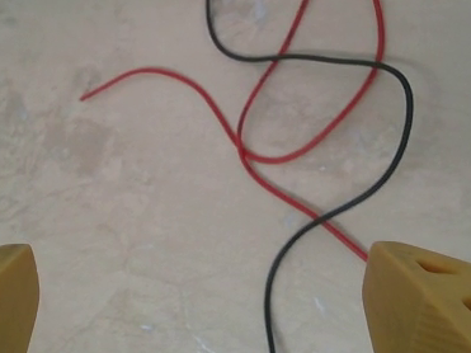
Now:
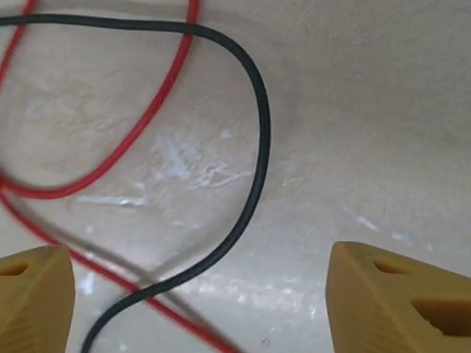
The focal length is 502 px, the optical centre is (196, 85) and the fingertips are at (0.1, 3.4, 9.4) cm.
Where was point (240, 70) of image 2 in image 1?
[401, 89]
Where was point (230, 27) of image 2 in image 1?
[400, 65]
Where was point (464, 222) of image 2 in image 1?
out of view
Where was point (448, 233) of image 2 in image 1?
out of view
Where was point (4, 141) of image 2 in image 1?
[250, 129]
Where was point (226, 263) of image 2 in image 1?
[381, 207]
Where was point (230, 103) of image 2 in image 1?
[396, 110]
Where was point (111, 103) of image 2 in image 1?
[320, 108]
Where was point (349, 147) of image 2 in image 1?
out of view
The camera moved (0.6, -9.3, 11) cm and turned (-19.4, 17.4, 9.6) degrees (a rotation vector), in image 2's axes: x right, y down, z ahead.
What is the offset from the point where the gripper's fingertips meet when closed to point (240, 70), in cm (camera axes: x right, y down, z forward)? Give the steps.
Match in image 1: (401, 89)
Lens distortion: small
Without the rotation = (401, 89) rotated by (19.4, -17.4, -9.6) degrees = (229, -104)
Parallax in y = -104 - 70 = -174 px
Pixels from centre = -104 - 85 = -189 px
Depth = (focal length · move down - pixels from centre · move ahead) / parallax = (502 · (-9.3) - (-189) · 11) / (-174) = (-4668.6 - (-2079)) / (-174) = -2589.6 / (-174) = 14.9 cm
Right of the camera = (x - centre x) · depth / focal length = (240 - 196) · 14.9 / 502 = 1.3 cm
Down from the camera = (y - centre y) · depth / focal length = (70 - 85) · 14.9 / 502 = -0.4 cm
From the fingertips = (right, down, depth) - fingertips = (1.3, -0.4, 14.9) - (0.1, 3.4, 9.4) = (1.2, -3.8, 5.5) cm
Between the fingers? no
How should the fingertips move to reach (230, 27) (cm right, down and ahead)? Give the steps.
Match in image 1: (400, 65)
Lens distortion: small
Without the rotation = (400, 65) rotated by (19.4, -17.4, -9.6) degrees = (225, -129)
Parallax in y = -129 - 27 = -156 px
Pixels from centre = -129 - 85 = -214 px
Depth = (focal length · move down - pixels from centre · move ahead) / parallax = (502 · (-9.3) - (-214) · 11) / (-156) = (-4668.6 - (-2354)) / (-156) = -2314.6 / (-156) = 14.8 cm
Right of the camera = (x - centre x) · depth / focal length = (230 - 196) · 14.8 / 502 = 1.0 cm
Down from the camera = (y - centre y) · depth / focal length = (27 - 85) · 14.8 / 502 = -1.7 cm
From the fingertips = (right, down, depth) - fingertips = (1.0, -1.7, 14.8) - (0.1, 3.4, 9.4) = (0.9, -5.1, 5.4) cm
Between the fingers? no
